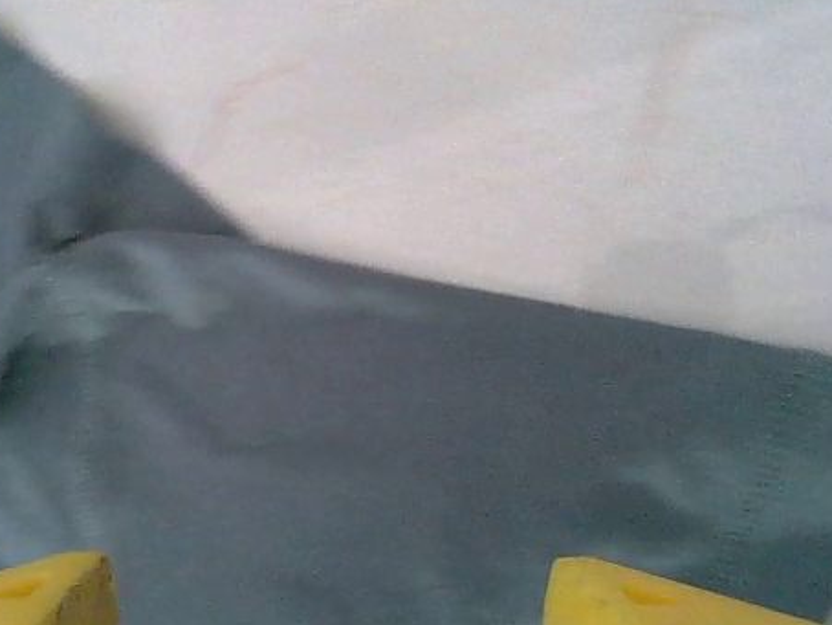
[request] Is the t-shirt at pixel (x=380, y=444) less than 5 in away from the gripper tips or not? True or false?
[reply] true
